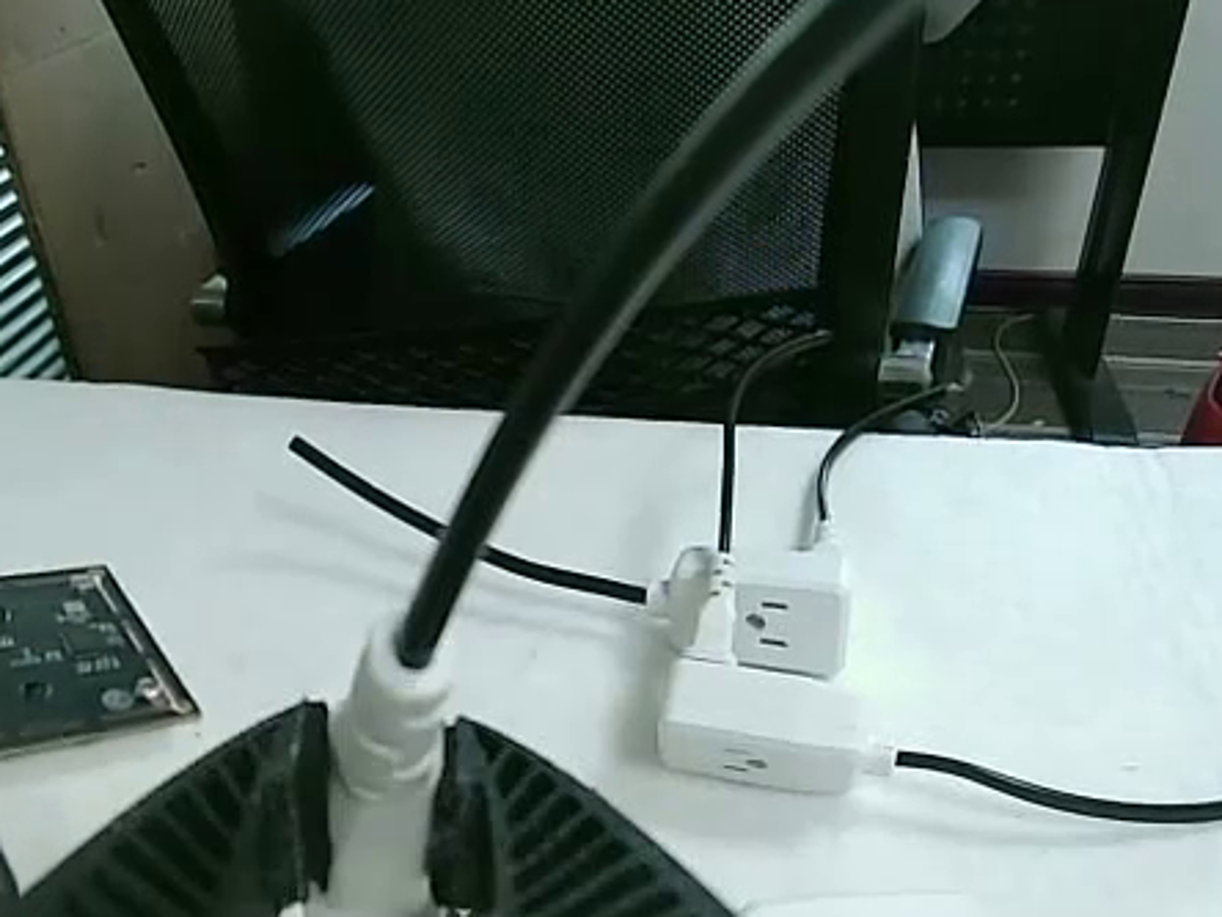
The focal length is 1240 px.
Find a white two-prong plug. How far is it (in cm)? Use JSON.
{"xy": [381, 783], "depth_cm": 12.8}
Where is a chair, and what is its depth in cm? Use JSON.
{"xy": [496, 117], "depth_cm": 67.4}
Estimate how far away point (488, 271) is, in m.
0.74
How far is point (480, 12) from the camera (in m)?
0.64
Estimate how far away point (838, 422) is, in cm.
75.5
